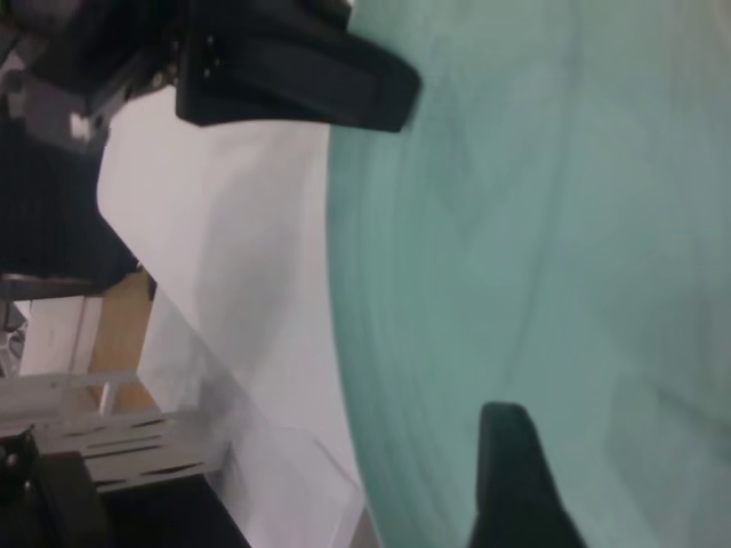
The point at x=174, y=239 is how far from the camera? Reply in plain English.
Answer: 606 mm from the camera.
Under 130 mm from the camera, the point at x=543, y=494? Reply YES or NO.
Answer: YES
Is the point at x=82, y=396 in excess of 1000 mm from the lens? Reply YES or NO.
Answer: YES
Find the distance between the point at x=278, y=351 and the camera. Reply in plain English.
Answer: 482 mm or so.
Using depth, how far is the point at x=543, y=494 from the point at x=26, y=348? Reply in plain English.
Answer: roughly 2521 mm
